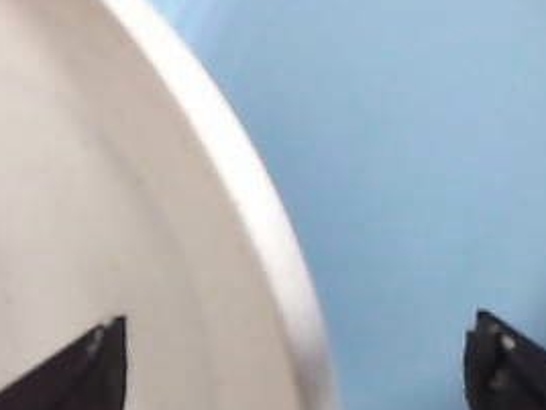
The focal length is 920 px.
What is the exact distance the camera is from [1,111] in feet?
0.625

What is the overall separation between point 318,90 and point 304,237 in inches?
1.81

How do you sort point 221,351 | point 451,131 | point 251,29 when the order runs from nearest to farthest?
1. point 221,351
2. point 451,131
3. point 251,29

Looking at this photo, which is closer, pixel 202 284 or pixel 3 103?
pixel 202 284

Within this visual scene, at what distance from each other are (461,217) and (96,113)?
5.10 inches

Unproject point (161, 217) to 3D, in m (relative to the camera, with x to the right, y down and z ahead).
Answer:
(-0.020, 0.002, 0.166)

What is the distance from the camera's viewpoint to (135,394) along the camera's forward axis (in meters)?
0.180

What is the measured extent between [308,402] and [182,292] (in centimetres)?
4.8

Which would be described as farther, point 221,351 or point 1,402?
point 221,351

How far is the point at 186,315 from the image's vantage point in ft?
0.543

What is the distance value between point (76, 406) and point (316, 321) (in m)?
0.035

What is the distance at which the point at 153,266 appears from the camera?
0.172 m

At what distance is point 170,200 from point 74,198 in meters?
0.032

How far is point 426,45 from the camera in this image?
26.3 centimetres

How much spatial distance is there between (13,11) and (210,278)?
2.53 inches

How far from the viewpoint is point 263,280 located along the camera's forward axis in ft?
0.411

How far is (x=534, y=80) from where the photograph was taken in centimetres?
24.9

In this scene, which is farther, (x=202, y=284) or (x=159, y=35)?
(x=202, y=284)

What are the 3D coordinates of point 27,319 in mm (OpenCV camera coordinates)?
(-52, 24, 199)

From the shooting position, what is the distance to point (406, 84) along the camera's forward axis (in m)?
0.268

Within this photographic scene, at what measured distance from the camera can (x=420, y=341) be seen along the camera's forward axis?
0.274 m

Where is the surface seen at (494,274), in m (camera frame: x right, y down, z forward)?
(0.063, 0.020, 0.262)

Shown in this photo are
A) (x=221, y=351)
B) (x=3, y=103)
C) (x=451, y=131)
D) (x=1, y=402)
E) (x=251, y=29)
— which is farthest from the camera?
(x=251, y=29)
